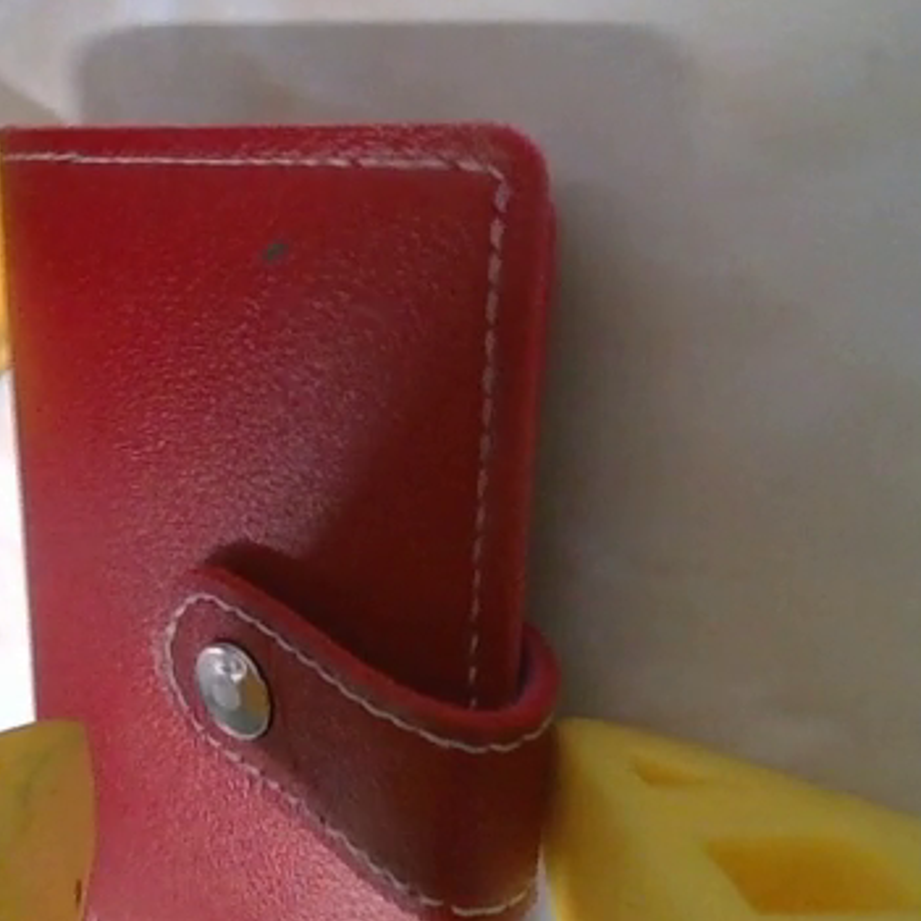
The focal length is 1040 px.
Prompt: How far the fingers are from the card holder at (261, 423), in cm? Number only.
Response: 3.2

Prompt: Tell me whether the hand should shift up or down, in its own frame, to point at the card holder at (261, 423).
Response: up

